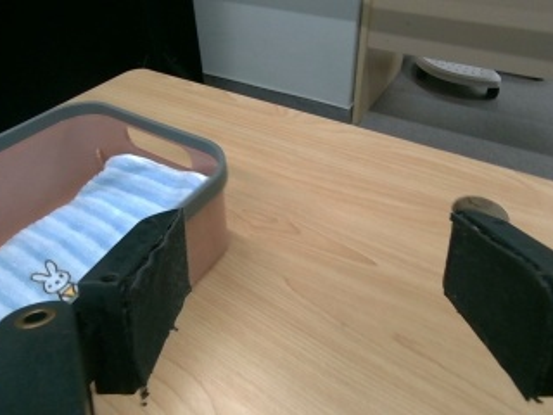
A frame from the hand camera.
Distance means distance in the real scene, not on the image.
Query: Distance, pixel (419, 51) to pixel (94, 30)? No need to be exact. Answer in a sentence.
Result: distance from pixel (419, 51) to pixel (94, 30) is roughly 116 cm
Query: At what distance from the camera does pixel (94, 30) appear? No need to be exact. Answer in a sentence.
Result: The estimated depth of pixel (94, 30) from the camera is 137 cm.
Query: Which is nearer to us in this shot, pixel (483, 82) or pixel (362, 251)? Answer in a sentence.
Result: From the camera's viewpoint, the closer of pixel (483, 82) and pixel (362, 251) is pixel (362, 251).
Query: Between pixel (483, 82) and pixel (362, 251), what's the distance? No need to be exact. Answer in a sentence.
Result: The real-world distance between pixel (483, 82) and pixel (362, 251) is approximately 164 cm.
